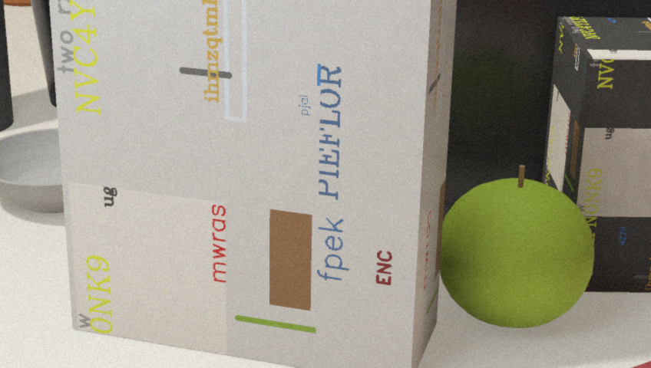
[INFO] point <280, 221> depth (from camera): 50.2 centimeters
[INFO] depth at point <557, 287>: 53.1 centimeters
[INFO] farther one between point <37, 210> and point <46, 70>: Point <46, 70>
[INFO] point <37, 210> distance from point <54, 212>: 1.1 centimeters
[INFO] point <54, 212> depth (from camera): 67.3 centimeters
[INFO] closer to viewer point <37, 51> vs point <590, 263>: Point <590, 263>
